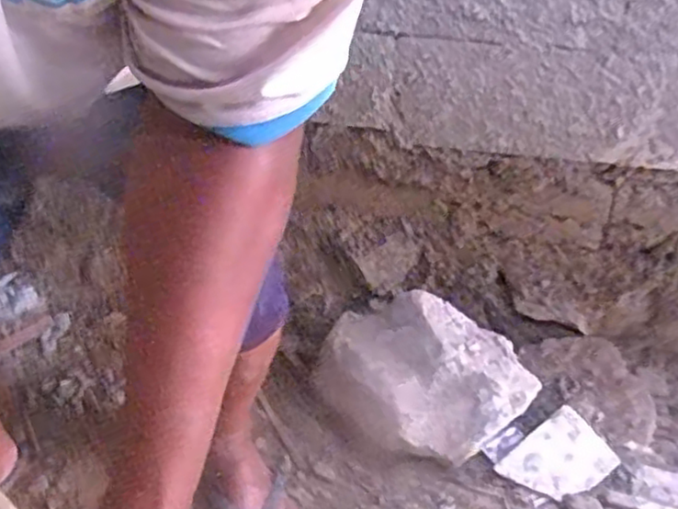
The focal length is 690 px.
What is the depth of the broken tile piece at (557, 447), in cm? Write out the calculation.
Edge pixels: (501, 476), (575, 410)
Real size ≈ 13.5 cm
Size in the image = √((575 - 501)² + (476 - 410)²) = 99 px
Depth = focal length × real size / size in the image = 690 × 13.5 / 99 = 94.1 cm
